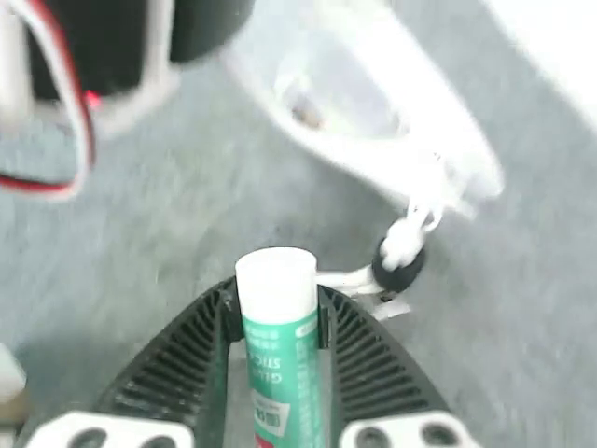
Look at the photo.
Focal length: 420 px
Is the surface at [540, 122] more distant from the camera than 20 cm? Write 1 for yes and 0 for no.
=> 1
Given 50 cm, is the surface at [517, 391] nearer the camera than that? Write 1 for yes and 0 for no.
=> 1
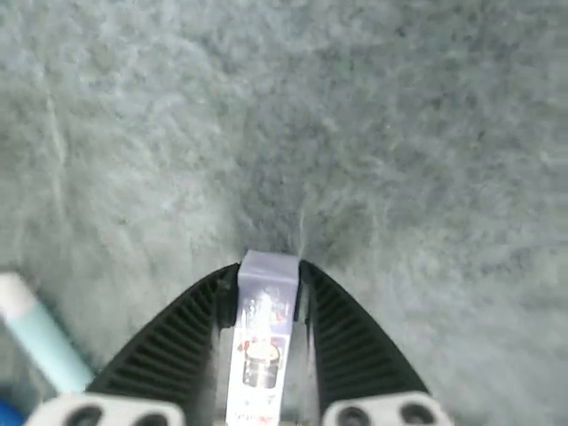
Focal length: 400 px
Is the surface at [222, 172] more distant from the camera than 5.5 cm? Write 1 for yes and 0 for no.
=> 1
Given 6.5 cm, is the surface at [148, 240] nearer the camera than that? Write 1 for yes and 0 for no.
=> 0
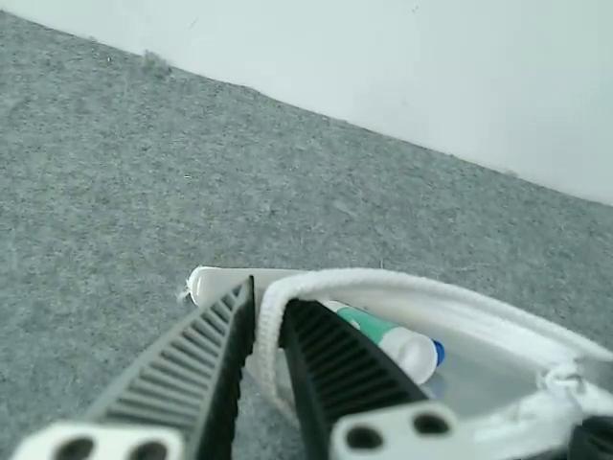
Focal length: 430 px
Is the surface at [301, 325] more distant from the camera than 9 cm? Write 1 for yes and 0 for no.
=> 1
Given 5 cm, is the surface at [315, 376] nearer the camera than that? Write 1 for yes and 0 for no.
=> 0
